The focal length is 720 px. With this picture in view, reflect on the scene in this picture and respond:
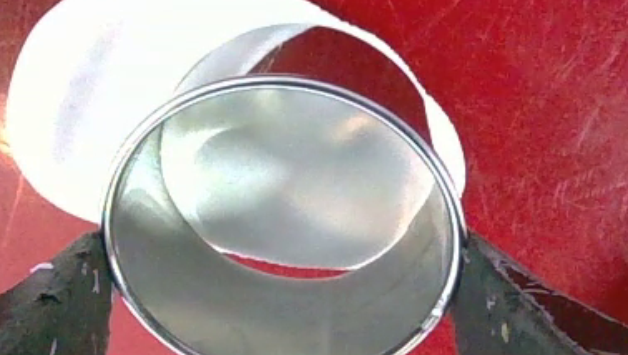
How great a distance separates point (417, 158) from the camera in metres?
0.159

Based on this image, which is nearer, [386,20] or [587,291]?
[386,20]

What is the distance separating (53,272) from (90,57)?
0.213 ft

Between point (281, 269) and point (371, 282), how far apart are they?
0.024 meters

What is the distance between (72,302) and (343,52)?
83mm

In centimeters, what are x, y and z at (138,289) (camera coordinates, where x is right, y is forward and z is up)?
(-3.6, 14.6, -2.3)

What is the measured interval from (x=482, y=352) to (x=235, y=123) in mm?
70

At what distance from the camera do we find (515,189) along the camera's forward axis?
0.177 m

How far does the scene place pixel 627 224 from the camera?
17.9cm

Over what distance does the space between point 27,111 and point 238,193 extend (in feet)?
0.180

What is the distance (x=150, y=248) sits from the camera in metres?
0.155

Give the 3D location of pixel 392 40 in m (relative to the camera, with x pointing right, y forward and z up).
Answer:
(0.018, 0.164, 0.031)

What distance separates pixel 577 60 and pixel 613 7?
0.014 m

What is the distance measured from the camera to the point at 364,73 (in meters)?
0.162

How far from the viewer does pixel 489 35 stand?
16.1 centimetres

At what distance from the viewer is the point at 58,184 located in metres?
0.179

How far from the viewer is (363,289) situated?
6.68 inches

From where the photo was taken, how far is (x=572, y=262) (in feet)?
0.605

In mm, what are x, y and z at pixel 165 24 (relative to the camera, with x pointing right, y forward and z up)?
(-33, 159, 34)
